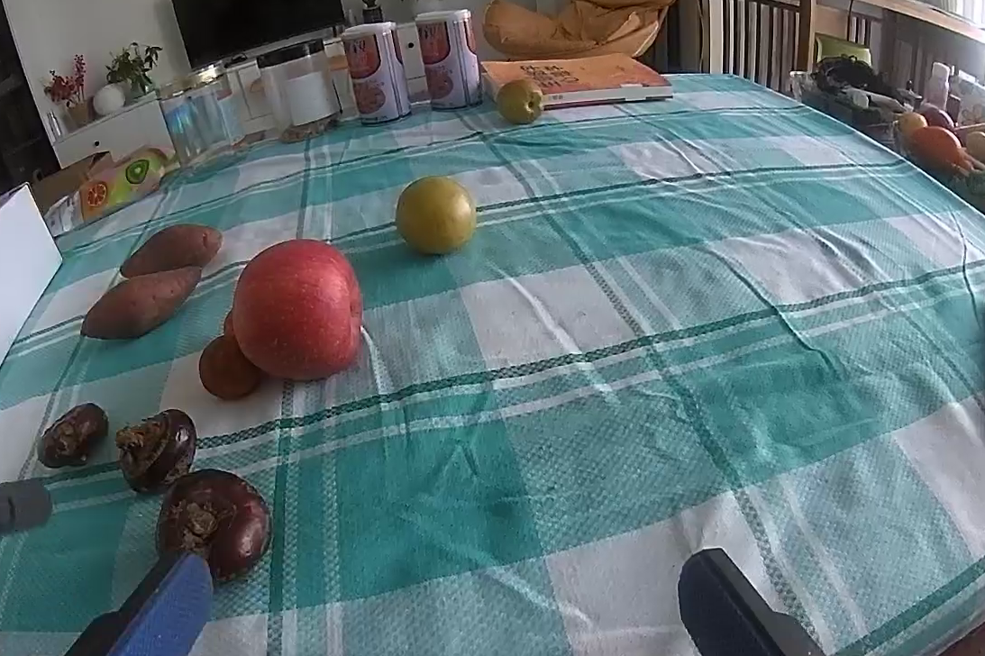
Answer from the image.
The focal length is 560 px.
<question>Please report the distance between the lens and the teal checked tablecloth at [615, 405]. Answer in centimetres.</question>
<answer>Depth: 23.0 cm.</answer>
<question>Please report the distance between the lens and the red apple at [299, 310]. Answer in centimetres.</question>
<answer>Depth: 23.3 cm.</answer>
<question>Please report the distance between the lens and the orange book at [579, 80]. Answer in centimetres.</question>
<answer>Depth: 55.8 cm.</answer>
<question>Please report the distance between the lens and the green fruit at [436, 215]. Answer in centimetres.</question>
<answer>Depth: 32.4 cm.</answer>
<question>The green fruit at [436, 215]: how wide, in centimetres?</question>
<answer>Around 5.0 cm, I'd say.</answer>
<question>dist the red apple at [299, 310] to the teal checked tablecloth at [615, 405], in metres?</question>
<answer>I get 0.142 m.</answer>
